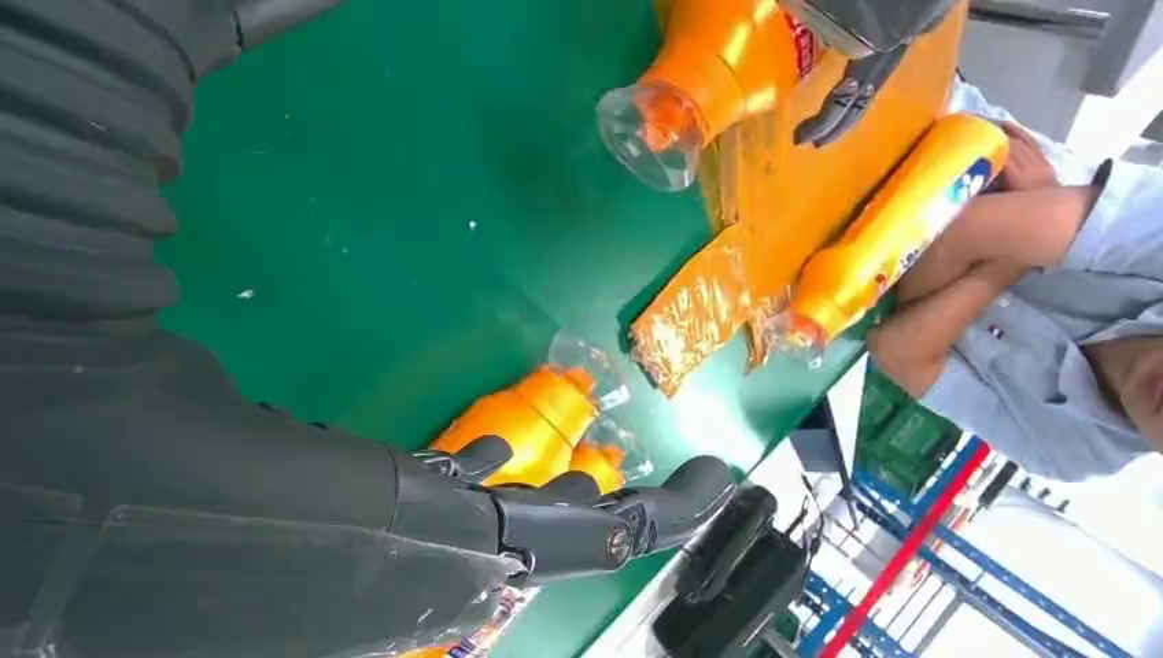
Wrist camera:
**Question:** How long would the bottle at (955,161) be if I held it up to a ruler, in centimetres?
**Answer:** 28.2 centimetres.

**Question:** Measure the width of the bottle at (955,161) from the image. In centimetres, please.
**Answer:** 6.1 centimetres.

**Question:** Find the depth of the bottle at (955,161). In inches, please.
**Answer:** 20.6 inches.

